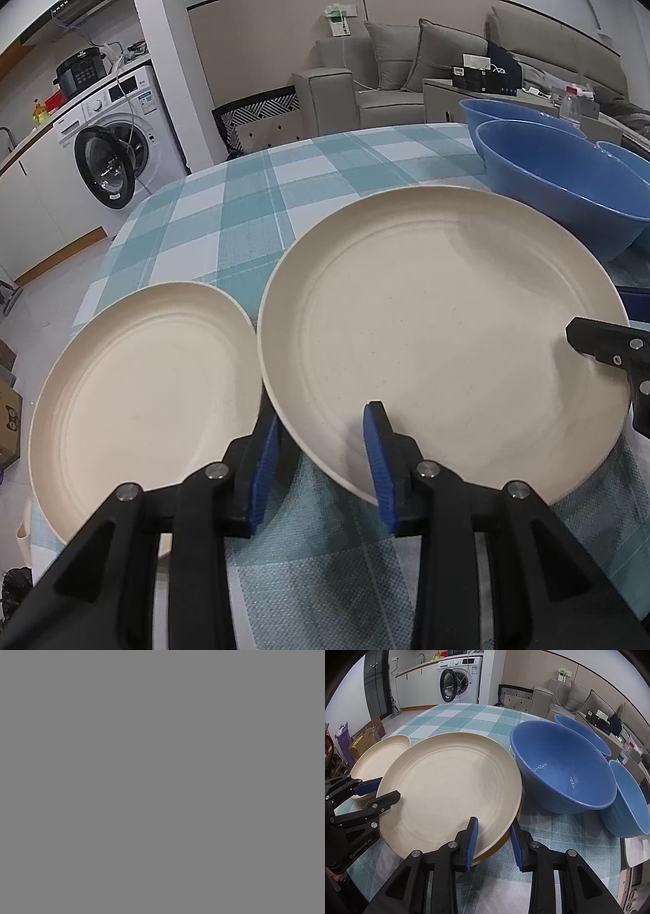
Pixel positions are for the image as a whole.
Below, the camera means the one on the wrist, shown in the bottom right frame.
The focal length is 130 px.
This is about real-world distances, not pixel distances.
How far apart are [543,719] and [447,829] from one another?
51.6 cm

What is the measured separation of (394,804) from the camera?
0.13 m

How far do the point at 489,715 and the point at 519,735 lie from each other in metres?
0.28

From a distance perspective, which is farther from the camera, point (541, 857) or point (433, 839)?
point (433, 839)

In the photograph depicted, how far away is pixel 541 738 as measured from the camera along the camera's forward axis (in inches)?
7.33

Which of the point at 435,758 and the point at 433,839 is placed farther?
the point at 435,758

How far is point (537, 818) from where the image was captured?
16.7 cm

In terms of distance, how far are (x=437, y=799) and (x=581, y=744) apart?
24.9 cm

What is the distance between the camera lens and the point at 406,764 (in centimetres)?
16.7

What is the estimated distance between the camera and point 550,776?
198 mm

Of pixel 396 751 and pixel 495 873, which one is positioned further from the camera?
pixel 396 751

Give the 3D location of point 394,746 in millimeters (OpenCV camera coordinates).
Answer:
(-253, -112, 227)

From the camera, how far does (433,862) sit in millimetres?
61

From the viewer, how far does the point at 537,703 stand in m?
0.94

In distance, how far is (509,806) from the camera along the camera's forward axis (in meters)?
0.12

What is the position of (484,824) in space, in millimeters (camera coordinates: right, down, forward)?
(-9, 38, 131)
